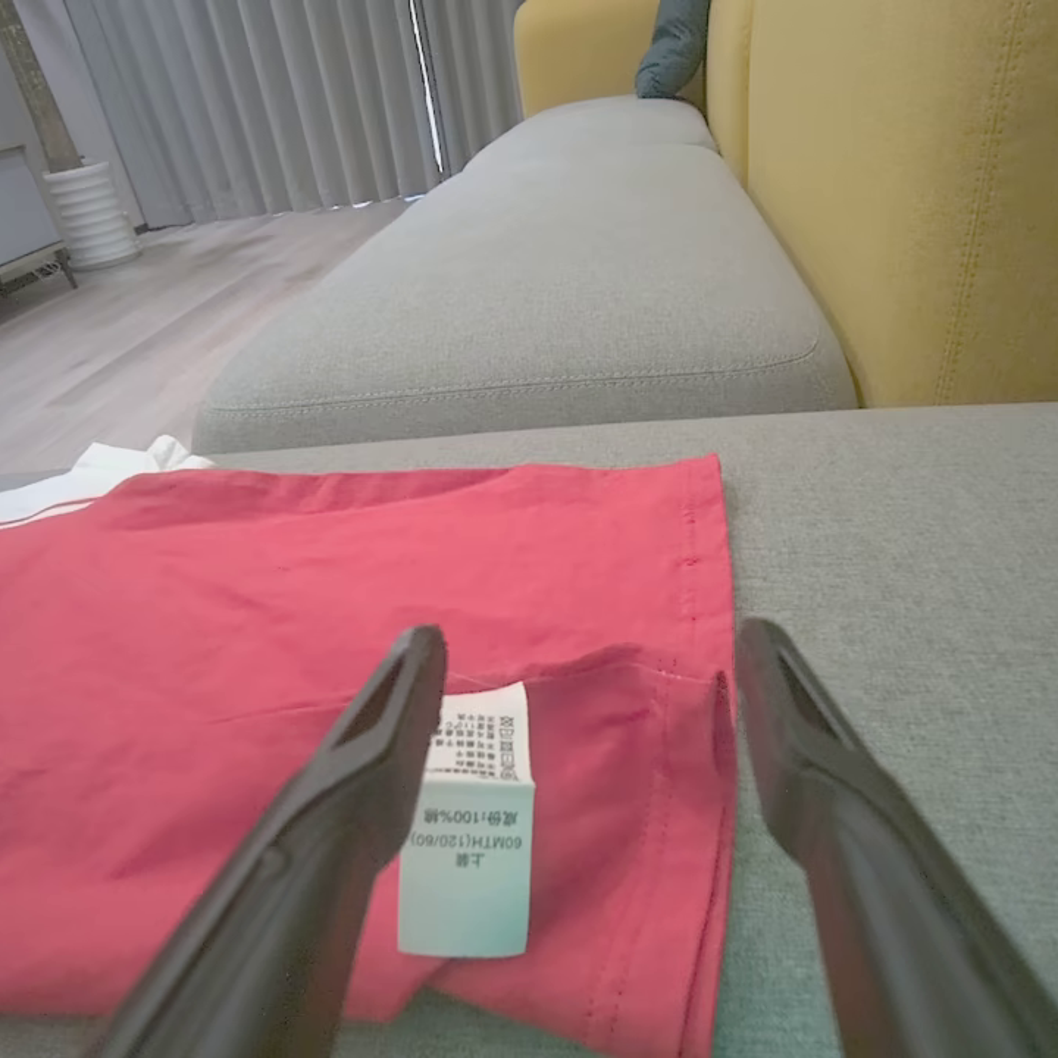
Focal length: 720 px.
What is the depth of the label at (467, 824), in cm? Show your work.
Actual size ≈ 5.5 cm
Edge pixels: (462, 959), (472, 693)
Size in pixels = √((472 − 462)² + (959 − 693)²) = 266 px
Distance from the camera = focal length × actual size ÷ size in pixels = 720 × 5.5 ÷ 266 = 14.9 cm
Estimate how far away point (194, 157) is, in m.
3.366
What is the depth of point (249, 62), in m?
3.132
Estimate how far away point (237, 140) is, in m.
3.323
